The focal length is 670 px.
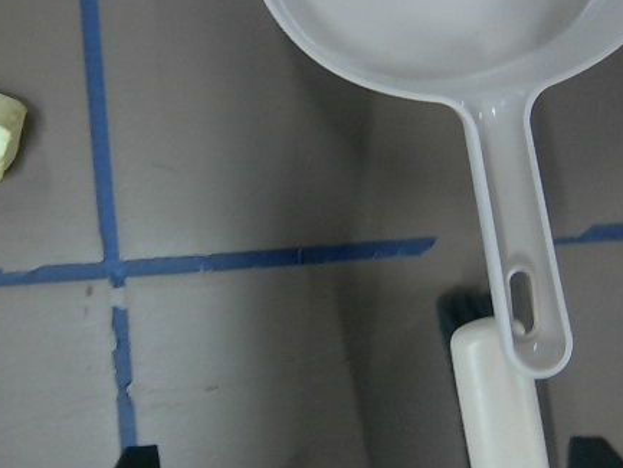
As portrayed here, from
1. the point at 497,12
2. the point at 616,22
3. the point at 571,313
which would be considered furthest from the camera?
the point at 571,313

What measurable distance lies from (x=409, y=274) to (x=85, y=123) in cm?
20.2

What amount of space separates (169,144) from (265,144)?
2.13 inches

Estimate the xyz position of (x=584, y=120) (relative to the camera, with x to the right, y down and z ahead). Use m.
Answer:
(0.156, -0.065, 0.379)

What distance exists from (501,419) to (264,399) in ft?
0.443

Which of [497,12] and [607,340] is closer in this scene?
[497,12]

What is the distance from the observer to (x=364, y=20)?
1.205 ft

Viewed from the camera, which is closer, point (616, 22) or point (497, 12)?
point (616, 22)

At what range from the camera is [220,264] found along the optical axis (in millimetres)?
383

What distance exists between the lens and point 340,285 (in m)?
0.387

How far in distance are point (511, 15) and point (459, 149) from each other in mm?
79

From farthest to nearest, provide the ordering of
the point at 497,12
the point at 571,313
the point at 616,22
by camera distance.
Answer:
the point at 571,313 > the point at 497,12 > the point at 616,22

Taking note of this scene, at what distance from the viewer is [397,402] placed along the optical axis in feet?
1.300

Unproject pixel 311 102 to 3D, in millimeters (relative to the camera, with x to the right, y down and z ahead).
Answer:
(0, -74, 373)

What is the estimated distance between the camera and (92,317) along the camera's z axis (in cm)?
38.5

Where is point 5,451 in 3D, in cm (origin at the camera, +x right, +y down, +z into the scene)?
(-18.0, 12.7, 39.3)

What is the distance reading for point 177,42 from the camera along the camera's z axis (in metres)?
0.367

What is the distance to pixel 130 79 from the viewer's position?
0.369 meters

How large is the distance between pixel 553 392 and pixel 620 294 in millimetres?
70

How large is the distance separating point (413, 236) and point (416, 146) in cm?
5.2

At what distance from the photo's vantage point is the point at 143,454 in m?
0.140

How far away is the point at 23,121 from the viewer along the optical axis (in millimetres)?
369

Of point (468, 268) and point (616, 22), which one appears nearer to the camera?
point (616, 22)
